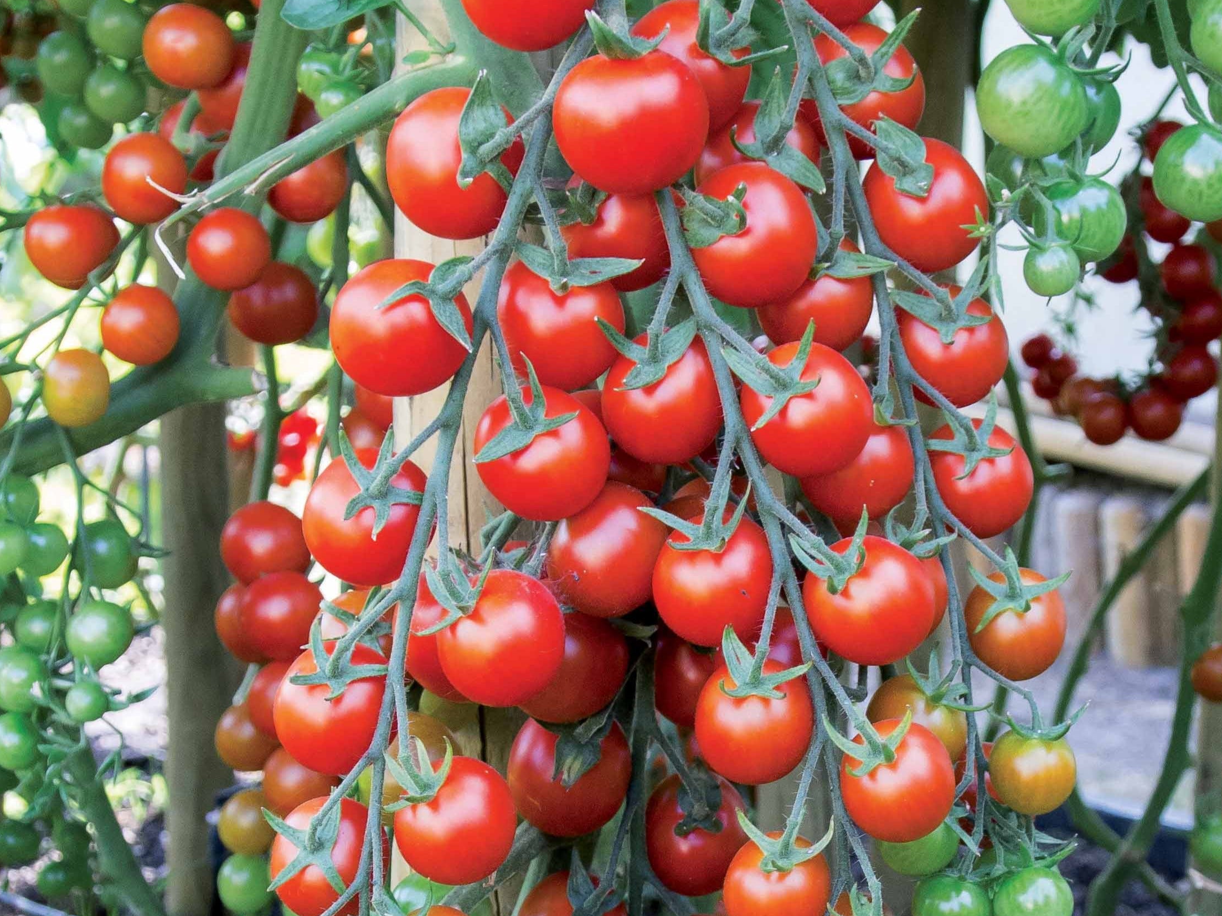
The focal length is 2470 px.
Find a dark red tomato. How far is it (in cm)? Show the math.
Position in the image: (630, 121)
Endpoints: (552, 124), (709, 118)
Span in the image = sqrt((709 - 552)^2 + (124 - 118)^2) = 157 px
True span: about 3.0 cm
Distance = focal length * true span / span in the image = 2470 * 3.0 / 157 = 47.2 cm
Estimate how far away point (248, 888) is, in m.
0.809
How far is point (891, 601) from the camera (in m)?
0.482
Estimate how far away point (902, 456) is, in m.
0.510
